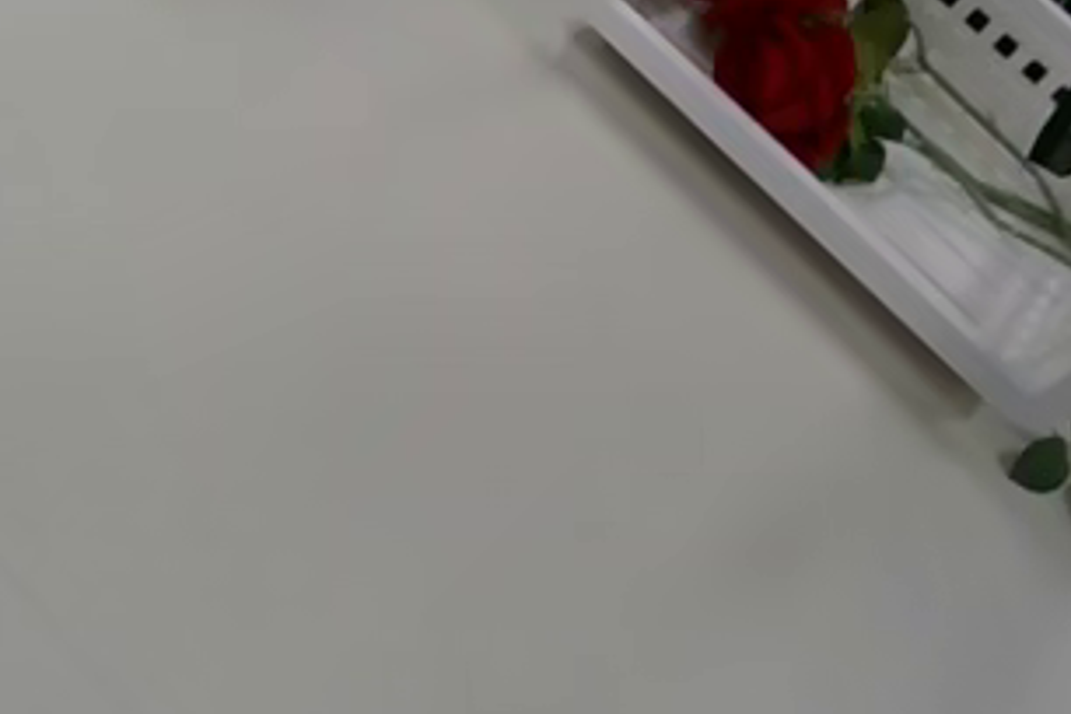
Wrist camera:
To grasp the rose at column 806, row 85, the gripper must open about 8.3 cm.
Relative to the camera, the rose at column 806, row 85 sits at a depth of 75.7 cm.
